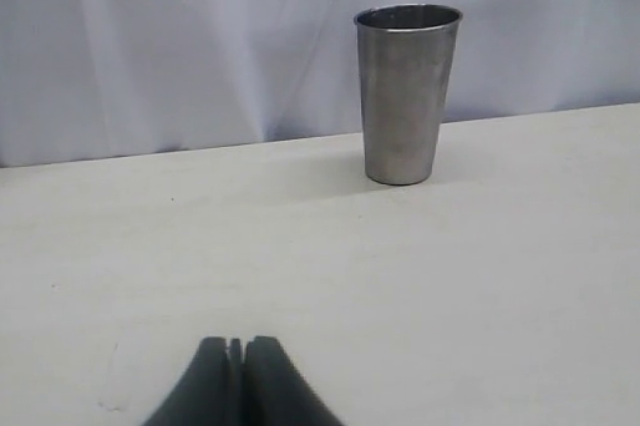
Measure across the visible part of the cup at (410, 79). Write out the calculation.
Physical span ≈ 15.8 cm
Edges: (407, 5), (416, 183)
Span in the image = √((416 − 407)² + (183 − 5)²) = 178 px
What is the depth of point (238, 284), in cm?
45.1
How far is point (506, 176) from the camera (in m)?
0.556
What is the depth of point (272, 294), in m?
0.437
